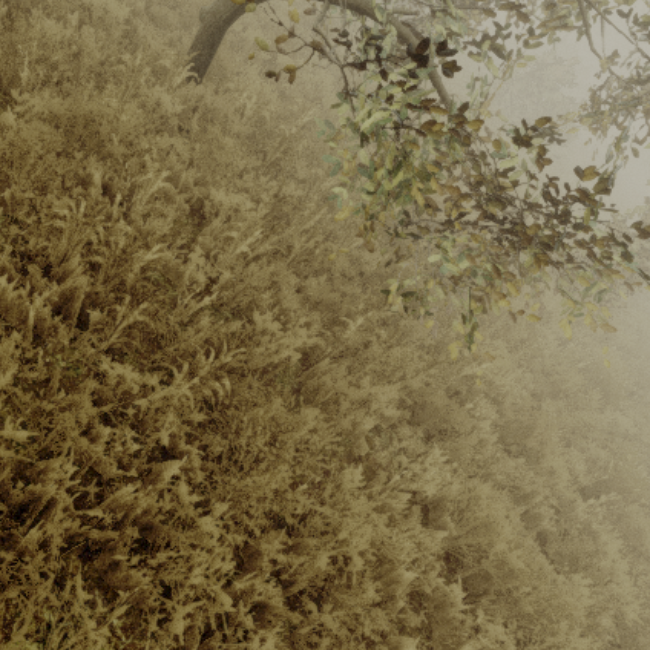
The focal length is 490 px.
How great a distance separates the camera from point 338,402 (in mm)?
4073

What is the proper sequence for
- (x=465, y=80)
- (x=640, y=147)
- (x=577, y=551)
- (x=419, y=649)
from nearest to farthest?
(x=419, y=649) → (x=577, y=551) → (x=465, y=80) → (x=640, y=147)

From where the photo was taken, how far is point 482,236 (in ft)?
13.6

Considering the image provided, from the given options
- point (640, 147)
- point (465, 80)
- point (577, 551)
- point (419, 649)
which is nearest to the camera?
point (419, 649)

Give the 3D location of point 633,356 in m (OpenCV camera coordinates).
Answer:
(6.00, 0.54, 10.45)

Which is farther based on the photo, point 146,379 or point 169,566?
point 146,379

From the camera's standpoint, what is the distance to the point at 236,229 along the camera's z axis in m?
4.31

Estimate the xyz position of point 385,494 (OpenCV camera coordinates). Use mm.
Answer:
(444, 1288, 4034)

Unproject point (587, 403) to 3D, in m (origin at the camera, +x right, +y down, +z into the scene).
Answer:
(3.42, 0.99, 7.01)

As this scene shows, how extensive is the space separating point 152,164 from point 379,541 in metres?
3.18

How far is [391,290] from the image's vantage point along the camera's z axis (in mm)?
4159

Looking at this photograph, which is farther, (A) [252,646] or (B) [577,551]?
(B) [577,551]

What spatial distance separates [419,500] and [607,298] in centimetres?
705

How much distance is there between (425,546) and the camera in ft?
13.1

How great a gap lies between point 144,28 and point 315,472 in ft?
19.0

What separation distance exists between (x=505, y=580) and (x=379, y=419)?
1.49 m

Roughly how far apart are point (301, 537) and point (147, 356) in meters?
1.68

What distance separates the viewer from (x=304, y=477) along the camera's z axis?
3943 mm

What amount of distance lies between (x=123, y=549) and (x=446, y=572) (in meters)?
2.89

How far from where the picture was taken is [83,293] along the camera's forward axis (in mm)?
3206

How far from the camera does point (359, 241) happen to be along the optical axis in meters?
5.63

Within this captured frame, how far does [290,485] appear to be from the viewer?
382 centimetres

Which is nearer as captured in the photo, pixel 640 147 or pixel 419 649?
pixel 419 649
